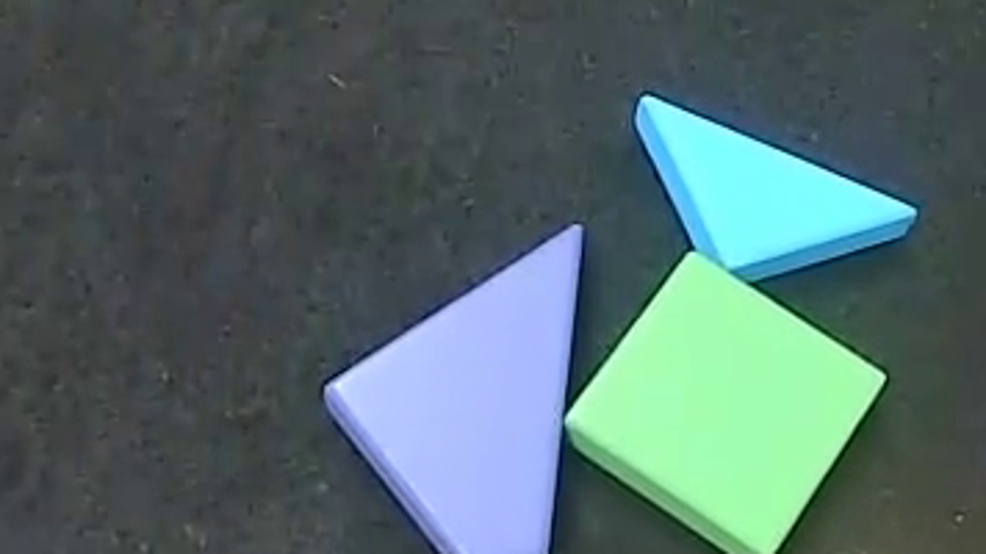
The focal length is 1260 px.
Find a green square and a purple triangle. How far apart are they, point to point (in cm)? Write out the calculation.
Green square: pixel (727, 400), depth ≈ 18.0 cm
Purple triangle: pixel (469, 416), depth ≈ 17.6 cm
Difference across the image ≈ 3.7 cm
Depth difference = 18.0 − 17.6 = 0.4 cm
Distance = √(difference across the image² + depth difference²) = √(3.7² + 0.4²) = 3.7 cm
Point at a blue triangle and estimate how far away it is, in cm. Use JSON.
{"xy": [765, 192], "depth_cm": 19.5}
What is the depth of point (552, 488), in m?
0.175
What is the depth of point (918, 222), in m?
0.205
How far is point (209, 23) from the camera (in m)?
0.209
